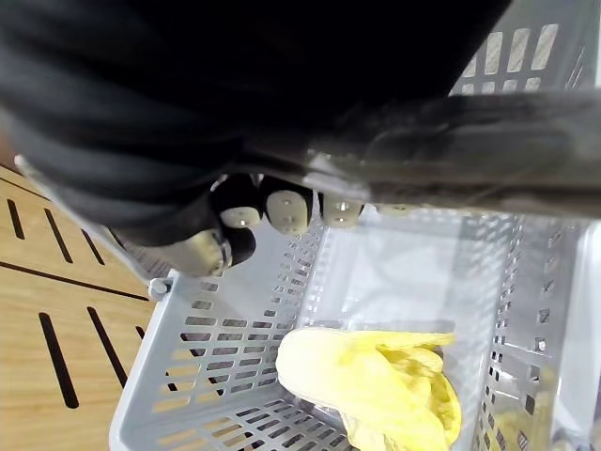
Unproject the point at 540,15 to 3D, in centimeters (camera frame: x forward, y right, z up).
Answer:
(16.2, 14.7, 13.1)

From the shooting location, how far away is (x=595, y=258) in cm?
11.3

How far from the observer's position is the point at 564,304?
119mm

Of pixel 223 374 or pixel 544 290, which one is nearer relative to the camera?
pixel 544 290

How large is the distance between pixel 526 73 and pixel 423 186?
0.218 meters

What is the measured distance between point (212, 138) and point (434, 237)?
0.337 metres

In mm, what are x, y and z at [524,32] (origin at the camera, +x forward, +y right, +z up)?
(173, 144, 127)

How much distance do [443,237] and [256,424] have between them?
0.284 meters

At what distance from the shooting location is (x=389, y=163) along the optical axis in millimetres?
61

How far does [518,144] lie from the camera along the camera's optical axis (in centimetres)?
5.1

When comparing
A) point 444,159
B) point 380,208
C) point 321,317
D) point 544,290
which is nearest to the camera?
point 444,159

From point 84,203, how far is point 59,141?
1.5 cm

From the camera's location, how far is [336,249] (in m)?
0.393

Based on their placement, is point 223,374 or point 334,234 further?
point 334,234

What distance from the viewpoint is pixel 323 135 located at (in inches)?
2.55

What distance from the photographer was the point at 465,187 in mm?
58

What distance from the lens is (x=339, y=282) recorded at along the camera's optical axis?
37.9 cm
